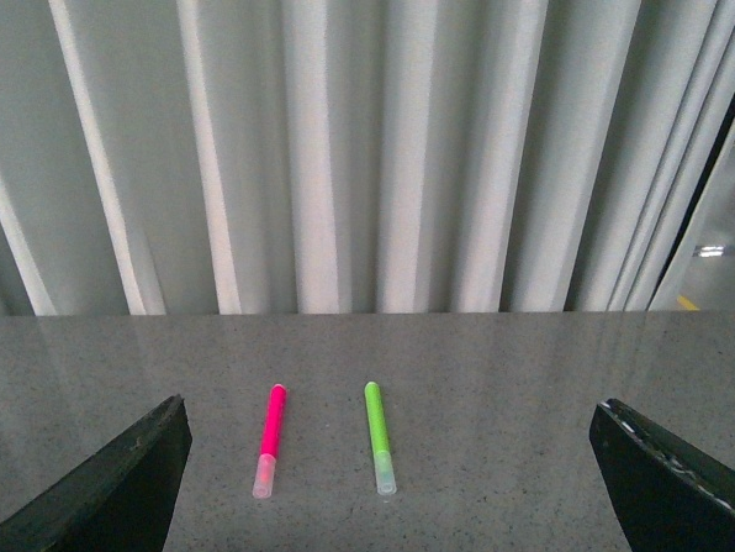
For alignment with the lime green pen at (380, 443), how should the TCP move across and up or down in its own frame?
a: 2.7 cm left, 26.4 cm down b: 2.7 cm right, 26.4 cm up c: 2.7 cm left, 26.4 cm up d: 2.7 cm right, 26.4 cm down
d
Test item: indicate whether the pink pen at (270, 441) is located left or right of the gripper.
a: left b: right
a
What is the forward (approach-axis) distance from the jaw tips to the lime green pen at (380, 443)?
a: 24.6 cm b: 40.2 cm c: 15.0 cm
a
